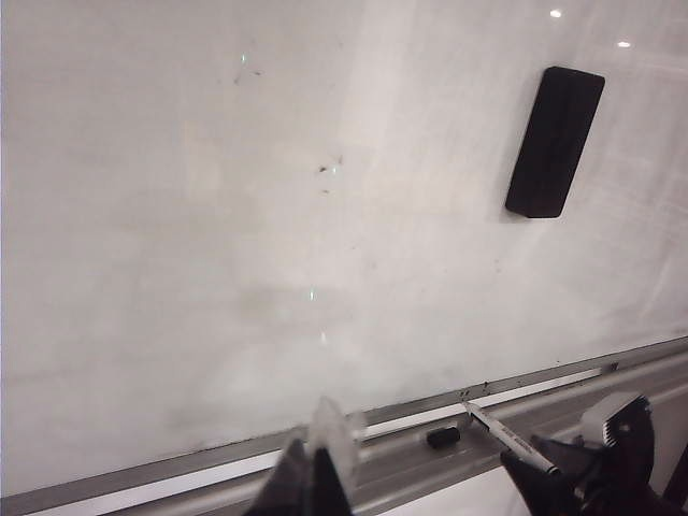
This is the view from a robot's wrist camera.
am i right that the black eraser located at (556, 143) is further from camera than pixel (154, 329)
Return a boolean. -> True
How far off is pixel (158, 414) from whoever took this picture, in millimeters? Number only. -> 337
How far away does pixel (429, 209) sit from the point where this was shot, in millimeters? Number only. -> 395
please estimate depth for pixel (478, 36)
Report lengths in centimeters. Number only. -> 35.2
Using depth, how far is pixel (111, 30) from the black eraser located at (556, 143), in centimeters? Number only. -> 33.6
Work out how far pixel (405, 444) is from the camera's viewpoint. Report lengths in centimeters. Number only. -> 48.5
